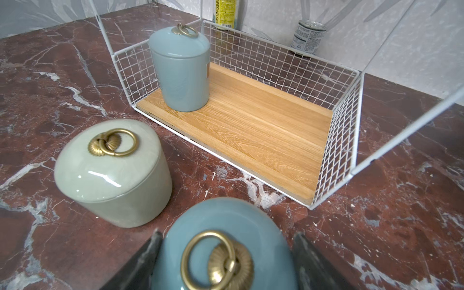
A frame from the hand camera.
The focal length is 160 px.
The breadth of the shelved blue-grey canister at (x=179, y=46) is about 7.8cm.
